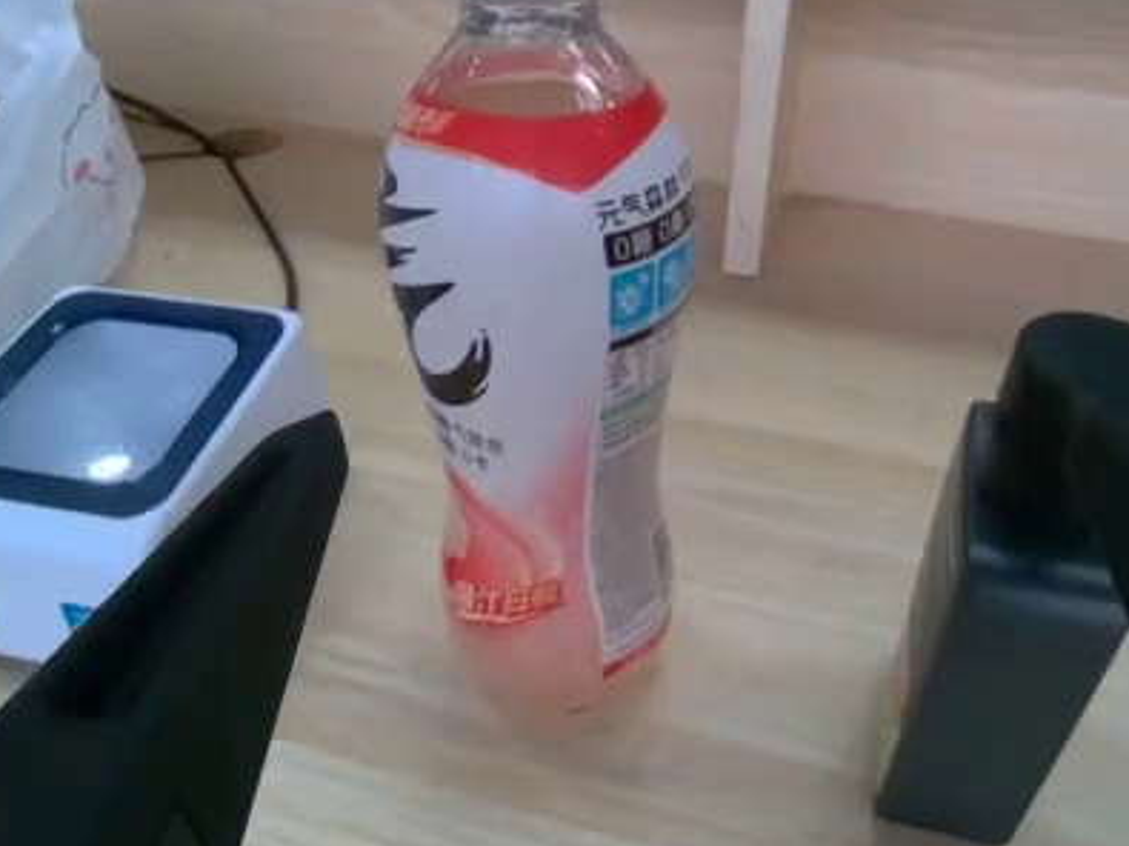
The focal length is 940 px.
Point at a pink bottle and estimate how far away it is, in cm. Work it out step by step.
Location: (535, 364)
Edge pixels: (407, 337), (675, 337)
Span in the image = 675 - 407 = 268 px
Real span ≈ 5.6 cm
Depth = focal length × real span / span in the image = 940 × 5.6 / 268 = 19.6 cm
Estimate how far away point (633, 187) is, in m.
0.172
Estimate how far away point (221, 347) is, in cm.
31.2
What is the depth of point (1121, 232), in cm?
49.3
